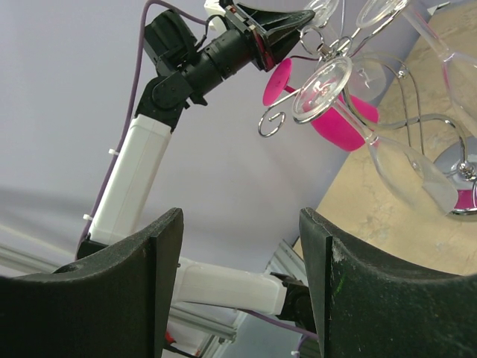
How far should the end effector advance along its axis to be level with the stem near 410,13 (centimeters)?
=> 18.3 cm
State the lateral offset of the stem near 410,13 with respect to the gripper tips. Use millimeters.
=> 142 mm right
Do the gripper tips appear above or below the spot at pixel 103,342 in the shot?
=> above
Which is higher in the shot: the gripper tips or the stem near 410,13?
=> the stem near 410,13
